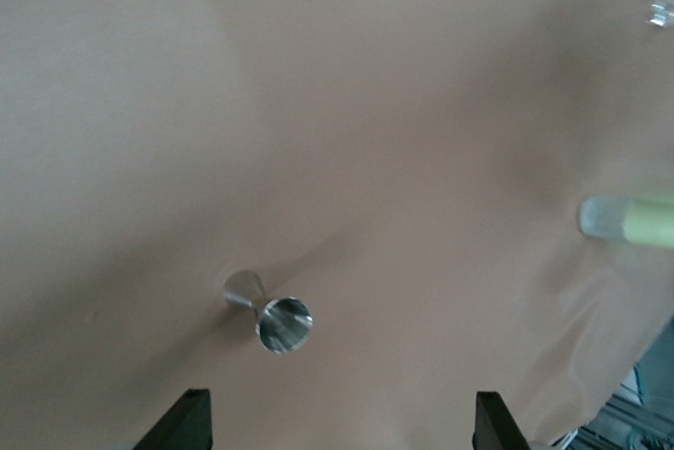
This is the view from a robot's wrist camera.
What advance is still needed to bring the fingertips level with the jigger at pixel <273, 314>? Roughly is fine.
21 cm.
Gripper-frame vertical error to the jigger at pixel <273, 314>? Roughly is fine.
Down: 3 cm.
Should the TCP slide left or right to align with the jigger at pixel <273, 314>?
Left.
